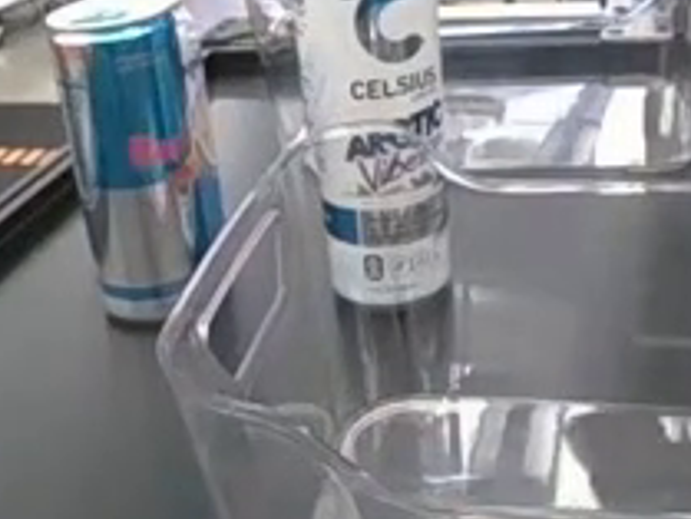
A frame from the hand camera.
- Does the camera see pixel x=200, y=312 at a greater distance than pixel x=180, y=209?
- No
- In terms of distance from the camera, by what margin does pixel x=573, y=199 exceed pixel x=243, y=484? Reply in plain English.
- Depth difference is 0.106 m.
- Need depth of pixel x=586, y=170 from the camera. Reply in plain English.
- The camera is 0.570 m from pixel x=586, y=170.
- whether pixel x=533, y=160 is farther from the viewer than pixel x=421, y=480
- Yes
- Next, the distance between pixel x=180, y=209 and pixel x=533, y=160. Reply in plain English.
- Around 0.217 m, point to point.
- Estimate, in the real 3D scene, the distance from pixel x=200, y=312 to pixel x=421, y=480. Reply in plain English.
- Approximately 0.119 m.
